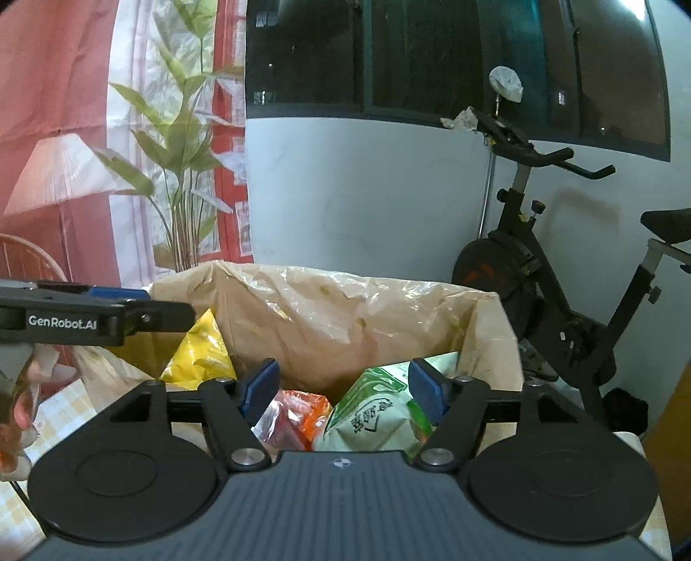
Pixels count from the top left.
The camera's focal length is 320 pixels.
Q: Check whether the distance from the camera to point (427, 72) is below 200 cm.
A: yes
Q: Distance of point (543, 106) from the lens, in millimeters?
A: 1143 mm
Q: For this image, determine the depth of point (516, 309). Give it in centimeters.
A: 108.3 cm
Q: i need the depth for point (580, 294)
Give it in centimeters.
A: 102.3 cm
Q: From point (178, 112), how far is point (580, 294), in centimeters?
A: 142.7 cm
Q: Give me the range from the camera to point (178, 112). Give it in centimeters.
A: 55.0 cm
